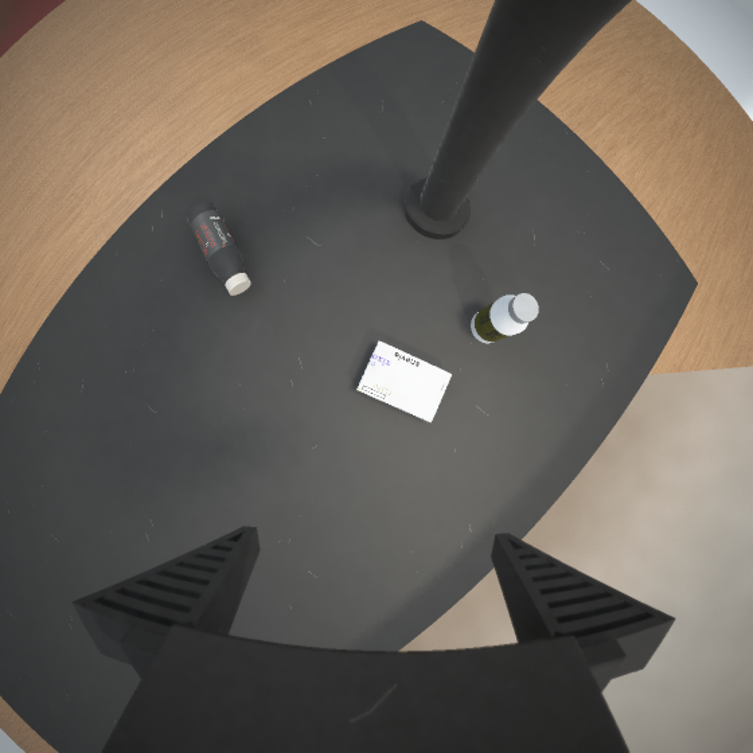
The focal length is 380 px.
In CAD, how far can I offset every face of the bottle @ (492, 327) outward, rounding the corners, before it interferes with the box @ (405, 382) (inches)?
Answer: 2.5 inches
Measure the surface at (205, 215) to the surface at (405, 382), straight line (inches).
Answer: 12.9 inches
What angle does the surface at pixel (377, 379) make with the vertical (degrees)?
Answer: 90°
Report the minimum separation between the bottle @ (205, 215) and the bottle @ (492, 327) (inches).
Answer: 11.1 inches
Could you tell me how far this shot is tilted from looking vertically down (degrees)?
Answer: 5°
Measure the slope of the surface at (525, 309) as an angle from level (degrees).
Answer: 1°
